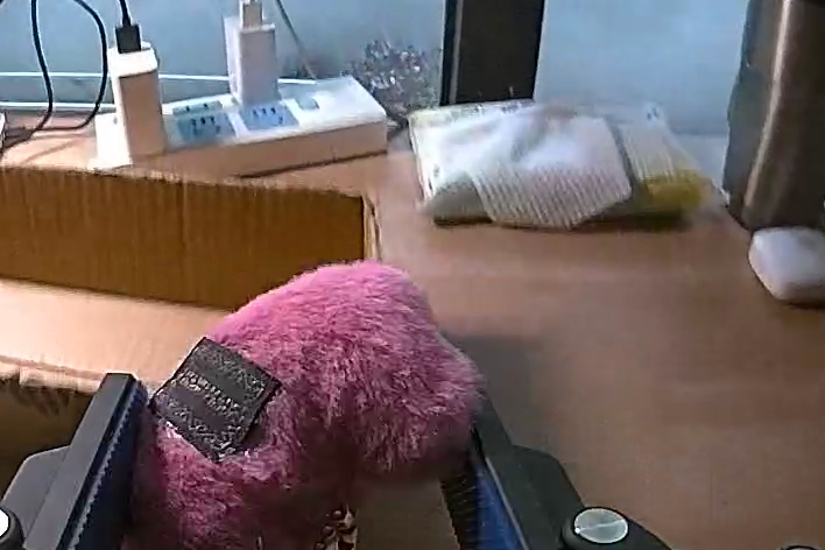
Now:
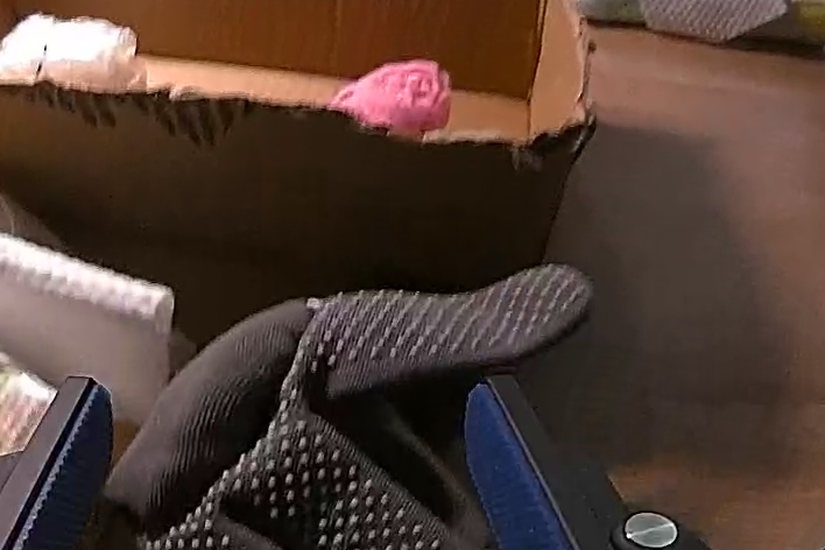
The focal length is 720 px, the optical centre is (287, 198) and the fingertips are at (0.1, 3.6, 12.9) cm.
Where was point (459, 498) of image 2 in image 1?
out of view
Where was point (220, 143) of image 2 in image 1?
[64, 413]
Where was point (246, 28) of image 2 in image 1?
[110, 264]
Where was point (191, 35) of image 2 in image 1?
[64, 269]
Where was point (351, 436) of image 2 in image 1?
out of view
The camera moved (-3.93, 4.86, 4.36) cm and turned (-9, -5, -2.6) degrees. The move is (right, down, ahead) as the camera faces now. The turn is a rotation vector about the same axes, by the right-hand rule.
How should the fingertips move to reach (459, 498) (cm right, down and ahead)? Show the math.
Match in image 1: out of view, so can't triangulate
Depth ≈ 13.8 cm
Right of the camera ≈ 3.6 cm
Down from the camera ≈ 6.3 cm
Offset = (right, down, depth) - fingertips = (3.6, 6.3, 13.8) - (0.1, 3.6, 12.9) = (3.5, 2.7, 0.9) cm
If I closed now, would that point be between the fingertips? no
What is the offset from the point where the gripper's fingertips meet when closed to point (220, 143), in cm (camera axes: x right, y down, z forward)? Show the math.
Match in image 1: (64, 413)
Lens distortion: too large to triangulate
Depth ≈ 19.8 cm
Right of the camera = (x - centre x) * depth / focal length = (220 - 287) * 19.8 / 720 = -1.8 cm
Down from the camera = (y - centre y) * depth / focal length = (143 - 198) * 19.8 / 720 = -1.5 cm
Offset = (right, down, depth) - fingertips = (-1.8, -1.5, 19.8) - (0.1, 3.6, 12.9) = (-1.9, -5.1, 6.9) cm
If I closed now, would that point be between the fingertips? no
